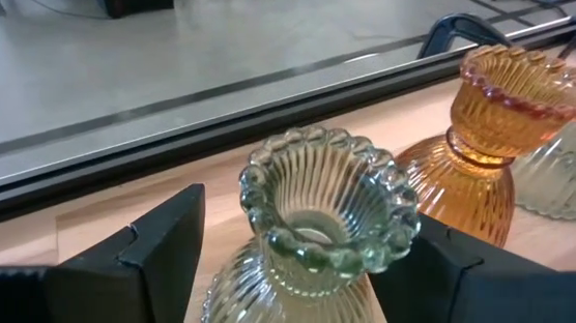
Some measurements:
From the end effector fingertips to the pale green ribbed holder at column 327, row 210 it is 0.029 m.
